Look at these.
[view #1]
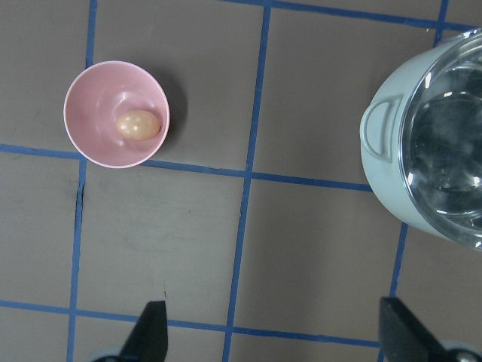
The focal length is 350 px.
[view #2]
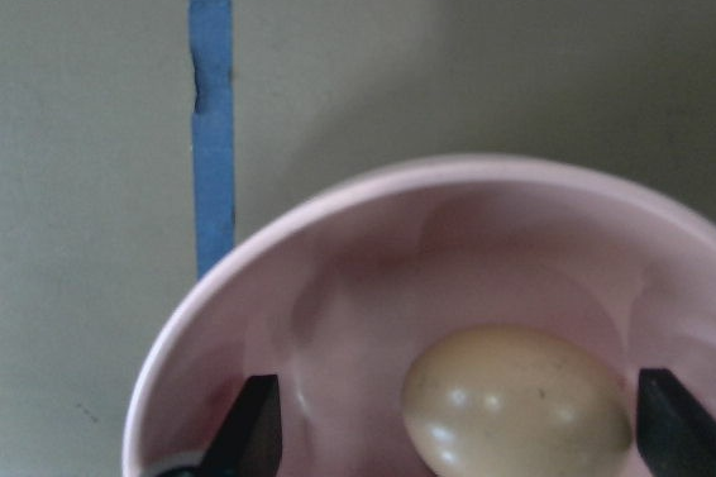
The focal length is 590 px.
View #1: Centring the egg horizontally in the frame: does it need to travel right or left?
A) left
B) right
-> B
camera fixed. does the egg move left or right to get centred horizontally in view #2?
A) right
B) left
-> B
